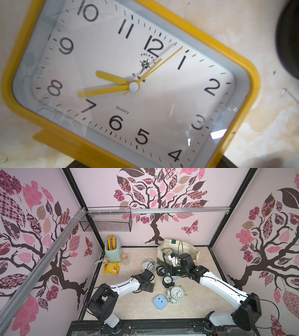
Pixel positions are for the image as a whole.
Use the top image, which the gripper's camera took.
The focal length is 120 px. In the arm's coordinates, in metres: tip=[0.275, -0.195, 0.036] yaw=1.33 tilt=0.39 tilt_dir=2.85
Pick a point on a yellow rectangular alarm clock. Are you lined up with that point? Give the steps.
Yellow rectangular alarm clock: at (132, 87)
Going straight down, the gripper lands at: (149, 142)
Gap right in the picture ≈ -0.012 m
Gap up in the picture ≈ 0.054 m
Picture right, in the arm's axes = (cos(yaw), sin(yaw)) = (cos(1.33), sin(1.33)) = (0.238, 0.971)
Picture up, in the arm's axes = (-sin(yaw), cos(yaw)) = (-0.971, 0.238)
Move = gap right * picture right + gap up * picture up = -0.012 * (0.238, 0.971) + 0.054 * (-0.971, 0.238) = (-0.055, 0.001) m
Target = tip + move = (0.275, -0.195) + (-0.055, 0.001) = (0.220, -0.194) m
Distance to move = sqrt((-0.055)^2 + 0.001^2) = 0.055 m
Lined up (within 0.02 m)? 0.055 >= 0.02, so no
